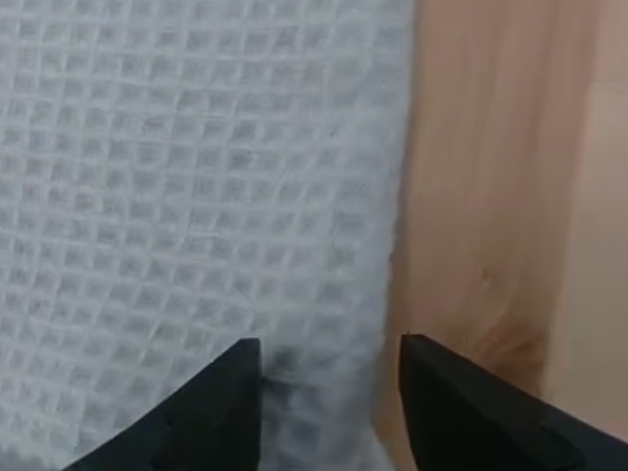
<question>Tell me how far into the scene point (83, 88) sits, measured from the camera. Report lengths in m. Leave out the unit.</question>
<answer>0.136</answer>
<question>Distance of point (233, 9) from the lens (m)? Leave out the unit.</question>
<answer>0.131</answer>
<question>Estimate the camera's range to point (474, 184). Report lengths in m. Leave out the unit.</question>
<answer>0.122</answer>
<question>Depth to point (62, 242), please. Report lengths in m. Leave out the unit.</question>
<answer>0.135</answer>
